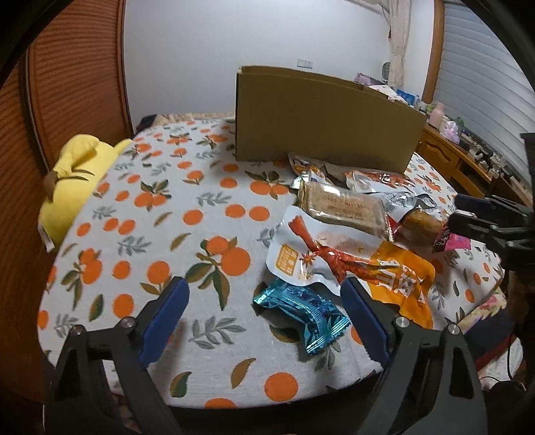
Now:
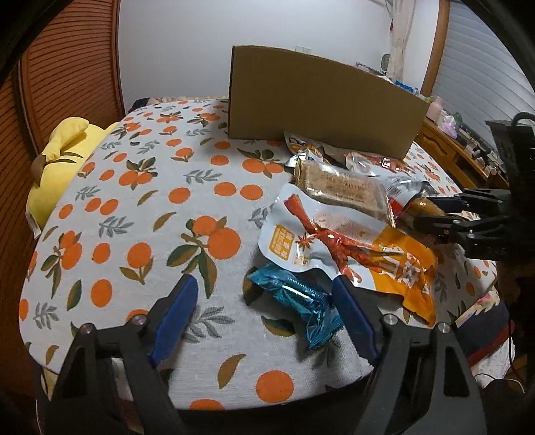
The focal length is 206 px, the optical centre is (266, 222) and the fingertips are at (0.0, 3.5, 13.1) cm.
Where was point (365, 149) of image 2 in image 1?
[366, 165]
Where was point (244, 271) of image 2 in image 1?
[253, 286]
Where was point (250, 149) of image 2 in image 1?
[257, 171]
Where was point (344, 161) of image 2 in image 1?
[345, 180]
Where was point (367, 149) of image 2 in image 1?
[368, 165]
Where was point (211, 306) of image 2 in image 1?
[225, 317]
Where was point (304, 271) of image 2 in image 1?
[307, 285]
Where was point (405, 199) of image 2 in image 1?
[399, 216]
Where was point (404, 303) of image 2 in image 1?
[400, 311]
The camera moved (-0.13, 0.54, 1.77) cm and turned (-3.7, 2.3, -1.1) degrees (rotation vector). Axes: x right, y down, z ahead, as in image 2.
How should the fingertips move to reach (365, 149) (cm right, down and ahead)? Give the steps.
Match in image 1: (366, 165)
Lens distortion: too large to triangulate
Depth ≈ 28.2 cm
Right of the camera ≈ 15.6 cm
Down from the camera ≈ -11.5 cm
Offset = (right, down, depth) − fingertips = (15.6, -11.5, 28.2) − (0.0, 3.5, 13.1) = (15.6, -15.0, 15.1) cm
Is that point where the fingertips would close? no
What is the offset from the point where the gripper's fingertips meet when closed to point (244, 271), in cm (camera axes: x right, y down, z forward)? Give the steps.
Match in image 1: (253, 286)
Lens distortion: small
Without the rotation = (253, 286) rotated by (3.7, -2.3, 1.1) degrees = (244, 272)
Disparity in y = 272 − 271 = 1 px, too small to triangulate
Depth ≈ 13.4 cm
Right of the camera = (x − centre x) × depth ÷ focal length = (244 − 266) × 13.4 ÷ 206 = -1.4 cm
Down from the camera = (y − centre y) × depth ÷ focal length = (271 − 222) × 13.4 ÷ 206 = 3.2 cm
Offset = (right, down, depth) − fingertips = (-1.4, 3.2, 13.4) − (0.0, 3.5, 13.1) = (-1.4, -0.3, 0.3) cm
Is that point where the fingertips would close? yes
